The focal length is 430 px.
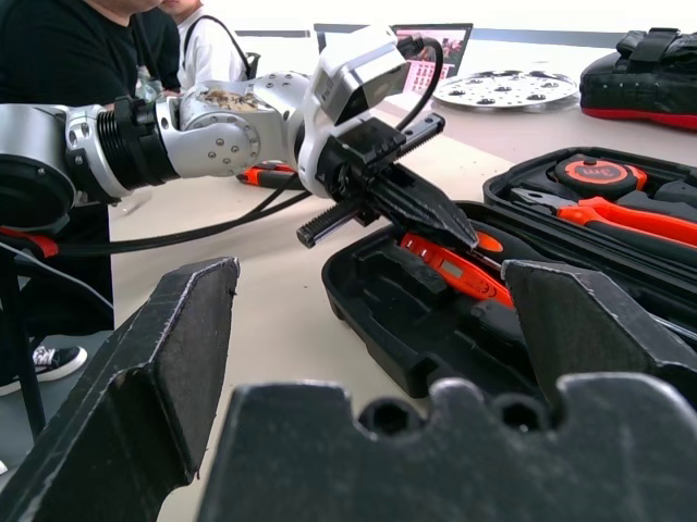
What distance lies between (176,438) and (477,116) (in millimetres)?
593

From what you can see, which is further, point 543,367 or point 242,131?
point 242,131

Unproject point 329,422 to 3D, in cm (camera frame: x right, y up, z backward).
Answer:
(-0.2, -1.9, -4.8)

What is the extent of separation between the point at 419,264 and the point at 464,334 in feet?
0.174

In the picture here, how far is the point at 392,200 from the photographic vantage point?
0.256 meters

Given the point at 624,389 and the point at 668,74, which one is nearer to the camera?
the point at 624,389

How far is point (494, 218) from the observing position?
293mm

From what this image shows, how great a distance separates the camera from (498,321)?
21.5 cm

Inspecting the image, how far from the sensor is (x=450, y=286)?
245mm

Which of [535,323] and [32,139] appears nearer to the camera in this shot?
[535,323]

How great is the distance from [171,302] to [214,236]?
316mm

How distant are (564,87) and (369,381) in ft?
1.905

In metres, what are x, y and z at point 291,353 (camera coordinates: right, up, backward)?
(-0.030, -0.058, -0.253)

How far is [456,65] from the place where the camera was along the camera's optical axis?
0.948 meters

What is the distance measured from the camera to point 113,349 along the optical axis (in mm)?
62

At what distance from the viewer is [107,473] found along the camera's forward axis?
0.183 ft

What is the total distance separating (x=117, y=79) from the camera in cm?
82.1

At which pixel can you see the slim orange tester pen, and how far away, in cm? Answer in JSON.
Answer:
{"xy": [451, 268], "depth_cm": 24.7}
